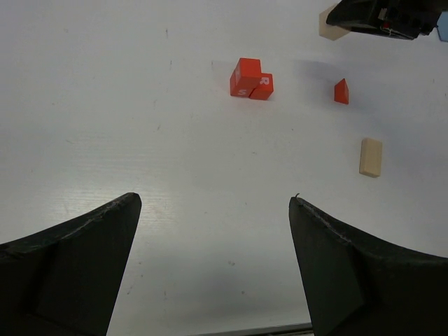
**The long tan block at pixel <371, 147> stays put; if you carried the red block at pixel <263, 91> there, would you move it right or left across the image?
A. left
B. right**
B.

**vertically in the picture, does the long tan block at pixel <371, 147> go down or up to reach the red block at pixel <263, 91>?
A. down
B. up**
B.

**From what you can see, is the long tan block at pixel <371, 147> too wide to fit between fingers opened to 2 centimeters?
A. Yes
B. No**
A.

